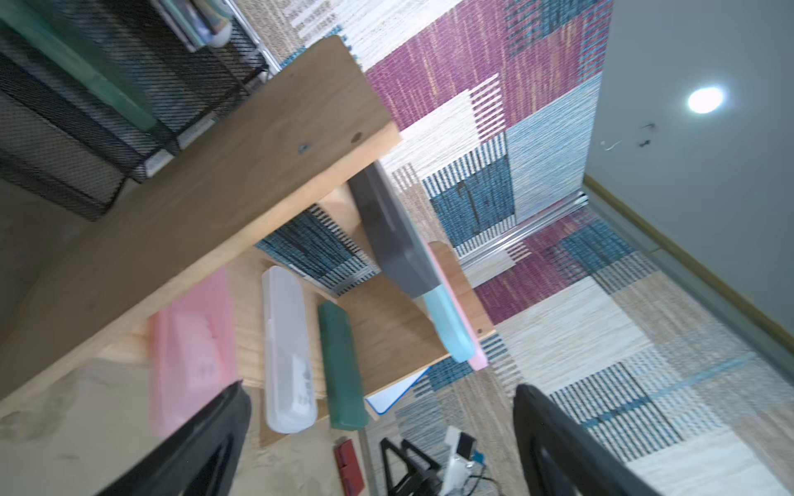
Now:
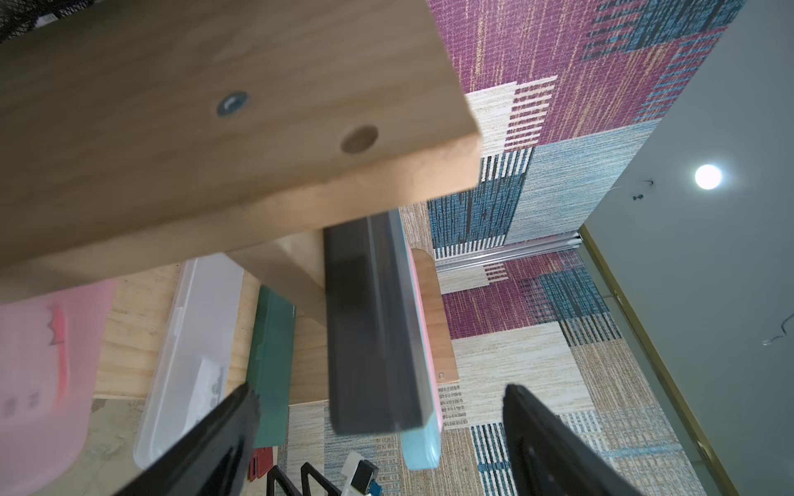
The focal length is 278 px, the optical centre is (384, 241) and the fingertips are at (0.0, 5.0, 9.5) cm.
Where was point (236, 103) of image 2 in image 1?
[305, 146]
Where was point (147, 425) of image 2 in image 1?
[270, 400]
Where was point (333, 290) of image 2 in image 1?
[365, 218]
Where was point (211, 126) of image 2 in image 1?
[298, 157]
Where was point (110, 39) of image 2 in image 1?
[222, 151]
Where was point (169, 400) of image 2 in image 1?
[280, 383]
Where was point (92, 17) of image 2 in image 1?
[200, 147]
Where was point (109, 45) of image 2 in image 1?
[224, 153]
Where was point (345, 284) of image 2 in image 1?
[368, 211]
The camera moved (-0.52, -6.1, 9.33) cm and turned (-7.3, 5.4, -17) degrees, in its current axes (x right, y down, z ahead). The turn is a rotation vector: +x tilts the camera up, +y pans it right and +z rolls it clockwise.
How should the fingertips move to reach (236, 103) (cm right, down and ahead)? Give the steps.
Same point in image 1: (305, 146)
Lens distortion: small
With the camera's turn undone = (305, 146) rotated by (7.3, -5.4, 17) degrees = (310, 76)
Parallax in x = 310 − 236 = 74 px
Pixels from centre = 310 − 384 = -74 px
Depth = (focal length × move right − pixels from centre × move ahead) ÷ parallax = (278 × (-0.52) − (-74) × 9.33) ÷ 74 = (-144.56 − (-690.42)) ÷ 74 = 545.86 ÷ 74 = 7.4 cm
Right of the camera ≈ -3.9 cm
Down from the camera ≈ -3.4 cm
Offset = (right, down, depth) − fingertips = (-3.9, -3.4, 7.4) − (0.0, 5.0, 9.5) = (-3.9, -8.4, -2.1) cm
Would the fingertips close on that exact spot? no
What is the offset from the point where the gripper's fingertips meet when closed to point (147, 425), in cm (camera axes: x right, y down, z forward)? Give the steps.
Same point in image 1: (270, 400)
Lens distortion: small
With the camera's turn undone = (270, 400) rotated by (7.3, -5.4, 17) degrees = (209, 320)
Parallax in y = 320 − 425 = -105 px
Pixels from centre = 320 − 241 = 79 px
Depth = (focal length × move down − pixels from centre × move ahead) ÷ parallax = (278 × (-6.1) − 79 × 9.33) ÷ (-105) = (-1695.8 − 737.07) ÷ (-105) = -2432.87 ÷ (-105) = 23.2 cm
Right of the camera ≈ -19.8 cm
Down from the camera ≈ 14.5 cm
Offset = (right, down, depth) − fingertips = (-19.8, 14.5, 23.2) − (0.0, 5.0, 9.5) = (-19.8, 9.5, 13.7) cm
Would the fingertips close on that exact spot? no
